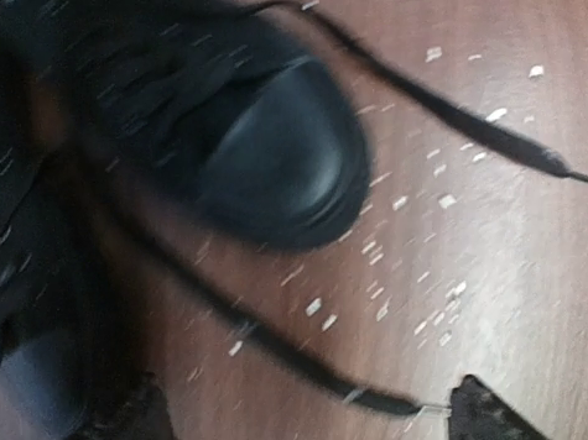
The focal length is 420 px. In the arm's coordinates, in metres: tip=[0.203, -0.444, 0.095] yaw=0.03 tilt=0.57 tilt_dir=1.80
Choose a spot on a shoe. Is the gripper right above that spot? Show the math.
Shoe: at (34, 278)
Where the gripper would land: (332, 331)
Offset right in the picture ~ -0.119 m
Offset up in the picture ~ 0.020 m
Picture right, in the arm's axes = (cos(yaw), sin(yaw)) = (cos(0.03), sin(0.03)) = (1.000, 0.030)
Picture up, in the arm's axes = (-sin(yaw), cos(yaw)) = (-0.030, 1.000)
Move = offset right * picture right + offset up * picture up = -0.119 * (1.000, 0.030) + 0.020 * (-0.030, 1.000) = (-0.120, 0.016) m
New position = tip + move = (0.203, -0.444) + (-0.120, 0.016) = (0.083, -0.428) m
Distance to move = sqrt((-0.120)**2 + 0.016**2) = 0.121 m
Lined up (within 0.02 m)? 0.121 >= 0.02, so no
